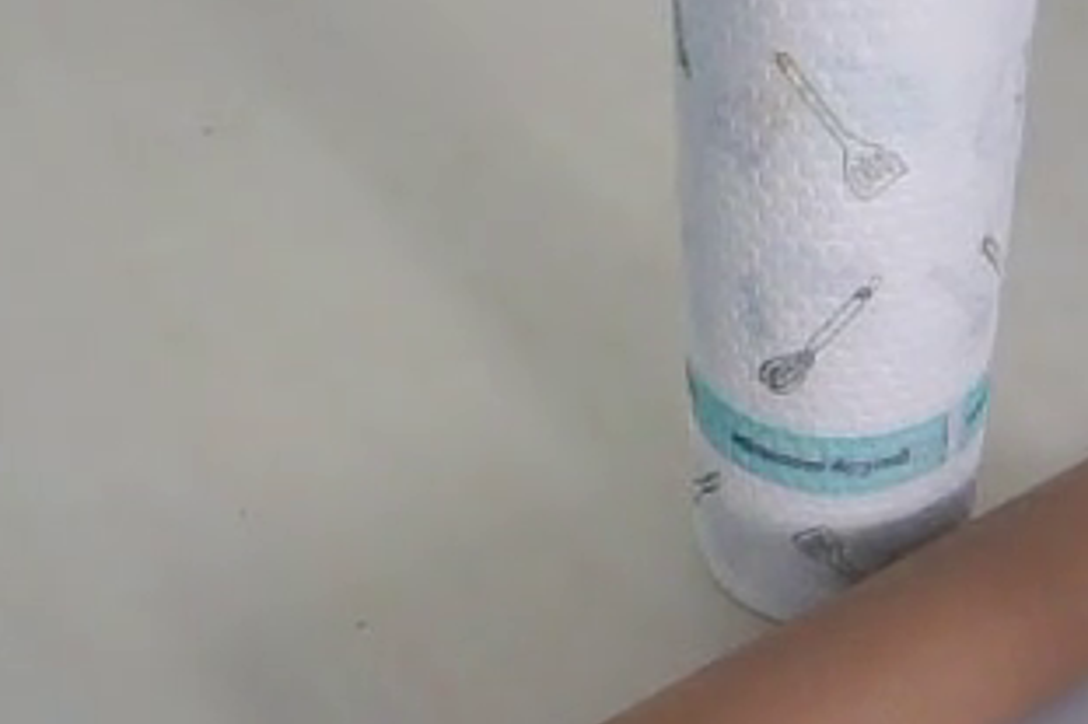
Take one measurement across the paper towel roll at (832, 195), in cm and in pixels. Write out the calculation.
True size ≈ 7.8 cm
Edges: (680, 195), (1012, 195)
Size in the image = 1012 − 680 = 332 px
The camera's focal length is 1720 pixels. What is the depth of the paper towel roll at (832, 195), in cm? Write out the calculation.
Depth = focal length × true size / size in the image = 1720 × 7.8 / 332 = 40.4 cm
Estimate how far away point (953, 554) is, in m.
0.449
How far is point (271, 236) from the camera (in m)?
0.645
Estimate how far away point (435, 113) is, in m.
0.701
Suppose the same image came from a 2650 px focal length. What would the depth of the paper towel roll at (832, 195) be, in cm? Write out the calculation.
Depth = focal length × true size / size in the image = 2650 × 7.8 / 332 = 62.3 cm
